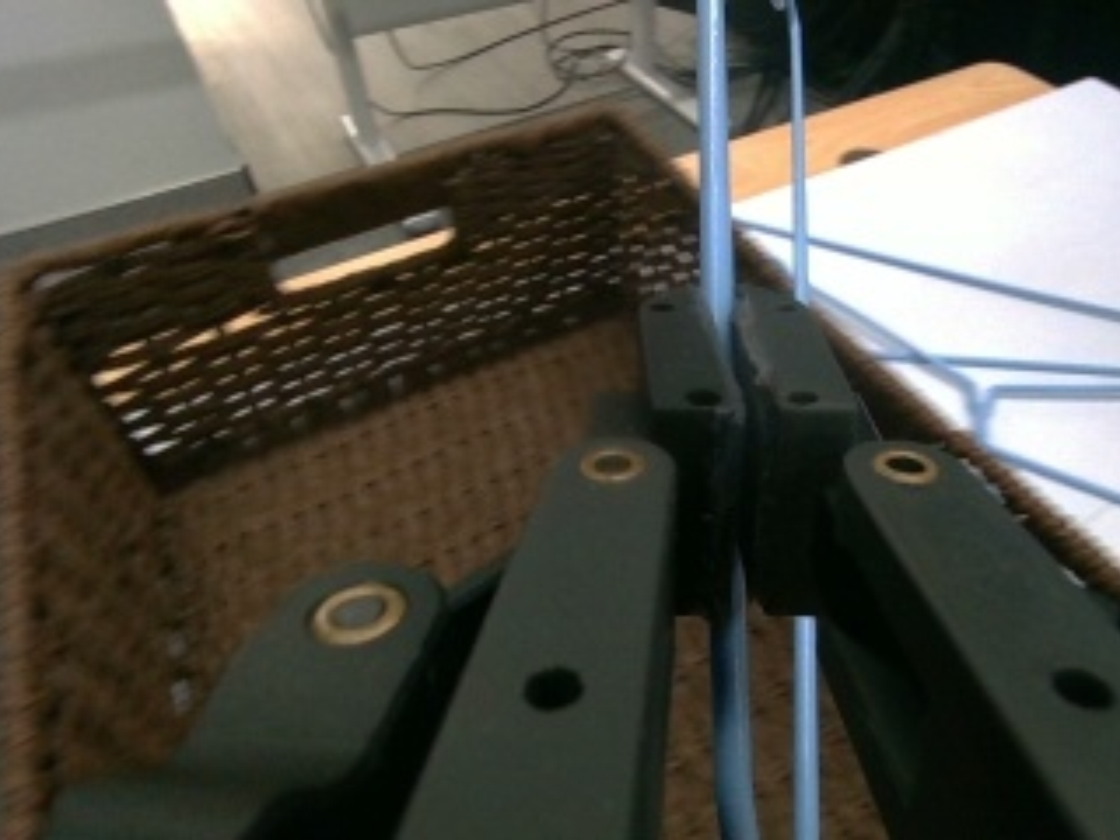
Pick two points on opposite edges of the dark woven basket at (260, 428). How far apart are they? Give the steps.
Real size ~ 27.5 cm
Edge pixels: (1, 566), (665, 169)
Size in the image = sqrt((665 - 1)**2 + (566 - 169)**2) = 774 px
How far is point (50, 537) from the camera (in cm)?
21.9
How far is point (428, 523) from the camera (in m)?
0.340
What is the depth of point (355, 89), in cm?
162.4
